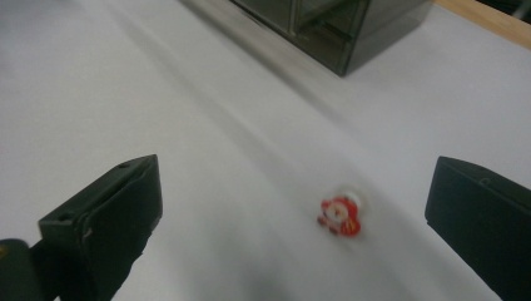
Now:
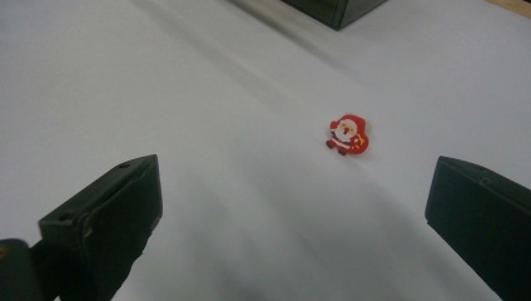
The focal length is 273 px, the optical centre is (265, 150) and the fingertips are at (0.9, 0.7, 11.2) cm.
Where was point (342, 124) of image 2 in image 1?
[333, 206]
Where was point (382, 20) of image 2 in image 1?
[392, 63]
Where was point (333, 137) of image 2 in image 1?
[324, 216]
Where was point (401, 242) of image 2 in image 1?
out of view
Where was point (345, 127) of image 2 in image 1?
[336, 209]
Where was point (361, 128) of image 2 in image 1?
[353, 213]
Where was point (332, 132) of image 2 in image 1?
[323, 211]
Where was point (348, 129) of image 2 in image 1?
[339, 212]
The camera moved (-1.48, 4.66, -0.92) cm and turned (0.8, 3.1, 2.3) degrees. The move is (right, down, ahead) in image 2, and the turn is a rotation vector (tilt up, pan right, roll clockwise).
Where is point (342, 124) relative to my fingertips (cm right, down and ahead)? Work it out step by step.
Match in image 1: (333, 206)
Lens distortion: small
Corrected for the turn = (333, 206) rotated by (-0.8, -3.1, -2.3) degrees = (320, 207)
Shift in y = 207 − 124 = 83 px
Pixels from centre = 207 − 150 = 57 px
Depth = (focal length × move down − pixels from centre × move ahead) ÷ shift = (273 × 4.66 − 57 × (-0.92)) ÷ 83 = (1272.18 − (-52.44)) ÷ 83 = 1324.62 ÷ 83 = 16.0 cm
Right of the camera = (x − centre x) × depth ÷ focal length = (342 − 265) × 16.0 ÷ 273 = 4.5 cm
Down from the camera = (y − centre y) × depth ÷ focal length = (124 − 150) × 16.0 ÷ 273 = -1.5 cm
Offset = (right, down, depth) − fingertips = (4.5, -1.5, 16.0) − (0.9, 0.7, 11.2) = (3.6, -2.2, 4.8) cm
Is that point where the fingertips would close? no
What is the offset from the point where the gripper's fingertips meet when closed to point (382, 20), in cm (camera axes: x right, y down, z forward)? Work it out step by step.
Match in image 1: (392, 63)
Lens distortion: small
Corrected for the turn = (392, 63) rotated by (-0.8, -3.1, -2.3) degrees = (371, 65)
Shift in y = 65 − 20 = 45 px
Pixels from centre = 65 − 150 = -85 px
Depth = (focal length × move down − pixels from centre × move ahead) ÷ shift = (273 × 4.66 − (-85) × (-0.92)) ÷ 45 = (1272.18 − 78.2) ÷ 45 = 1193.98 ÷ 45 = 26.5 cm
Right of the camera ≈ 11.5 cm
Down from the camera ≈ -12.6 cm
Offset = (right, down, depth) − fingertips = (11.5, -12.6, 26.5) − (0.9, 0.7, 11.2) = (10.6, -13.3, 15.3) cm
Is that point where the fingertips would close? no
